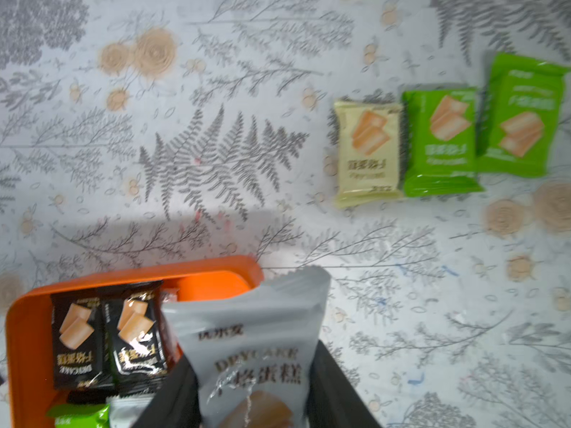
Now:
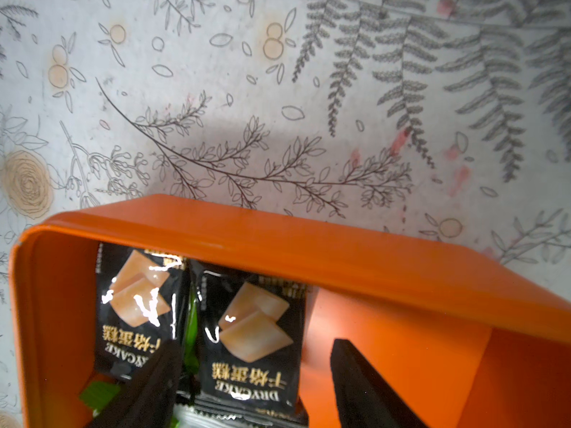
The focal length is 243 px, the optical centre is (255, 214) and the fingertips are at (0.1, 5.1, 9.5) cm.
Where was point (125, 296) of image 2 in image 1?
[68, 332]
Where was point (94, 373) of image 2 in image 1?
[55, 398]
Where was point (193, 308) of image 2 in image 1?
[106, 327]
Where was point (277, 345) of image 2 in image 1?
[147, 328]
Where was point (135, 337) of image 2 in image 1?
[76, 356]
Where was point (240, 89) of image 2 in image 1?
[122, 210]
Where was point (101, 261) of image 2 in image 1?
[54, 315]
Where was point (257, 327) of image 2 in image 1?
[136, 322]
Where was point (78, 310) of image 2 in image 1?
[41, 354]
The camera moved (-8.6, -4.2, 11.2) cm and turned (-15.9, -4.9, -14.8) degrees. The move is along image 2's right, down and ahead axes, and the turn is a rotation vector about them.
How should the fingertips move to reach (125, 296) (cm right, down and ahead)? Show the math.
In image 1: (68, 332)
Lens distortion: small, but non-square pixels can throw off triangulation
Depth ≈ 10.7 cm
Right of the camera ≈ -5.8 cm
Down from the camera ≈ 3.4 cm
From the fingertips = (right, down, depth) − fingertips = (-5.8, 3.4, 10.7) − (0.1, 5.1, 9.5) = (-5.9, -1.7, 1.2) cm
If I closed now, would that point be between the fingertips? no
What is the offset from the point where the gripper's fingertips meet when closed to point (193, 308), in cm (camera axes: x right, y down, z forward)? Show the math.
In image 1: (106, 327)
Lens distortion: small, but non-square pixels can throw off triangulation
Depth ≈ 10.4 cm
Right of the camera ≈ -2.7 cm
Down from the camera ≈ 3.8 cm
From the fingertips = (right, down, depth) − fingertips = (-2.7, 3.8, 10.4) − (0.1, 5.1, 9.5) = (-2.8, -1.3, 0.9) cm
If I closed now, would that point be between the fingertips? maybe
